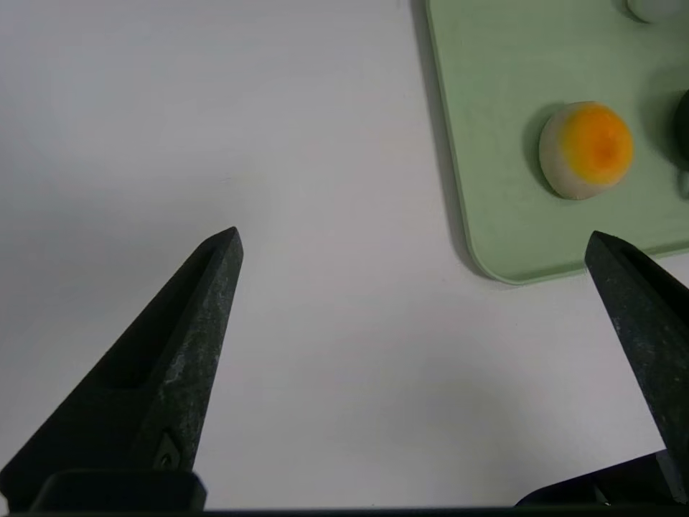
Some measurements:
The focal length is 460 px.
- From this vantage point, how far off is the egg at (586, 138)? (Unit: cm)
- Maybe 29.9 centimetres.
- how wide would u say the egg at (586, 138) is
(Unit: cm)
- I'd estimate 6.2 centimetres.
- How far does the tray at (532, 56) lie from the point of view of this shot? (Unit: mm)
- I'd say 329 millimetres.
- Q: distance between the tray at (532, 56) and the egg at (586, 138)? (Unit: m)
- Close to 0.078 metres.
